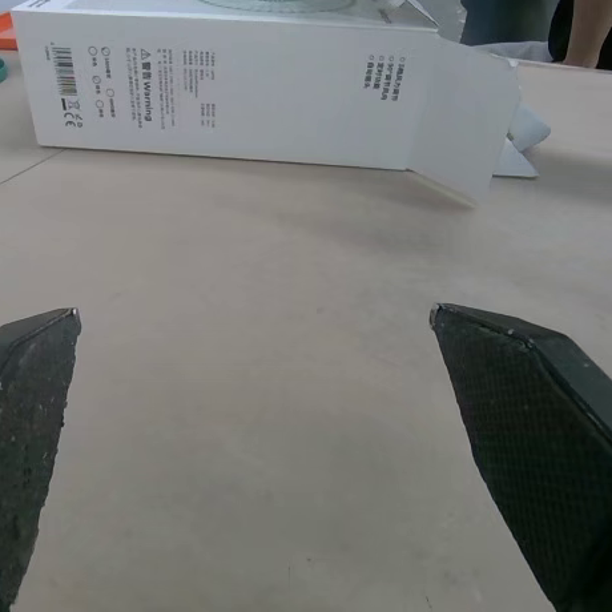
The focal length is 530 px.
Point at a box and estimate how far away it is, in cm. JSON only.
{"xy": [220, 67], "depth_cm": 30.6}
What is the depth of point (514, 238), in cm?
27.2
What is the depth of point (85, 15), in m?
0.29
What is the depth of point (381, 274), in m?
0.24
